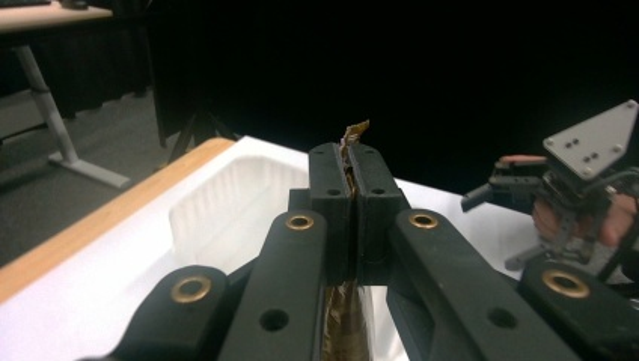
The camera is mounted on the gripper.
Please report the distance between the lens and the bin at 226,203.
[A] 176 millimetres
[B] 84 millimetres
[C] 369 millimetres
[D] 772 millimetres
C
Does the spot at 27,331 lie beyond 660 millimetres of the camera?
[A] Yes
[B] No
B
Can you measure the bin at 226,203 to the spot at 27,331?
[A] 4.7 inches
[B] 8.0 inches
B
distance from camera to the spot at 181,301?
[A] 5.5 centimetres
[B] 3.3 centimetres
A
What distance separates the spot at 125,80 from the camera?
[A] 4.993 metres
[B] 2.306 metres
B
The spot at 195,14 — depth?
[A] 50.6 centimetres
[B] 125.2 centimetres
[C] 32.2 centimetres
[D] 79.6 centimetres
B
